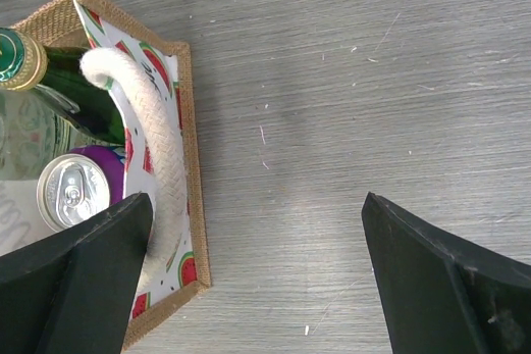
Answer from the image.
* **approach-axis distance from the fingertips to the green bottle located at [12, 59]:** 2.7 in
* **distance, fingertips to the bag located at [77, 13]:** 6.6 in
* **the green bottle located at [12, 59] lateral offset from jaws:** left: 4.4 in
